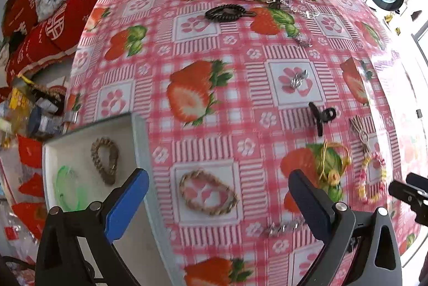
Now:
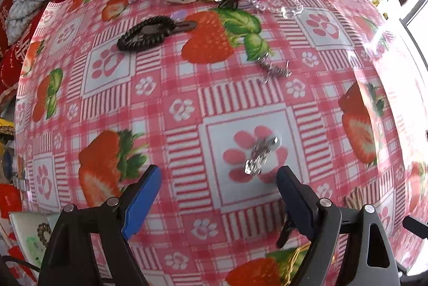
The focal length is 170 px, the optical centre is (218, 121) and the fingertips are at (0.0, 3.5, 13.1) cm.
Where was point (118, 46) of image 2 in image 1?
[207, 16]
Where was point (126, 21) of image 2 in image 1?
[205, 3]
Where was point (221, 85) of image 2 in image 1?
[275, 45]
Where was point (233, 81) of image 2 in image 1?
[281, 45]
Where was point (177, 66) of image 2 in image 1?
[248, 33]
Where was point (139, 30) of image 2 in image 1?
[220, 9]
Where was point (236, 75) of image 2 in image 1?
[282, 42]
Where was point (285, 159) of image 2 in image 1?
[311, 86]
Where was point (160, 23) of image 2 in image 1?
[234, 9]
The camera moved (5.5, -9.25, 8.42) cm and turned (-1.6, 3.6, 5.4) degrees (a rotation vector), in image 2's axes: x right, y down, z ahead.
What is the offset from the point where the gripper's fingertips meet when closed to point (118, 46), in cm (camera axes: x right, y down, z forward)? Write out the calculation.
Match in image 1: (207, 16)
Lens distortion: too large to triangulate
Depth: about 14.2 cm
Right of the camera: about -10.3 cm
Down from the camera: about -7.7 cm
Offset = (right, down, depth) - fingertips = (-10.3, -7.7, 14.2) - (0.0, 3.5, 13.1) = (-10.3, -11.2, 1.1) cm
Would the fingertips close on that exact spot? no
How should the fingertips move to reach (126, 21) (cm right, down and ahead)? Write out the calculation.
Match in image 1: (205, 3)
Lens distortion: too large to triangulate
Depth: about 16.3 cm
Right of the camera: about -11.5 cm
Down from the camera: about -12.5 cm
Offset = (right, down, depth) - fingertips = (-11.5, -12.5, 16.3) - (0.0, 3.5, 13.1) = (-11.5, -16.0, 3.2) cm
Would the fingertips close on that exact spot? no
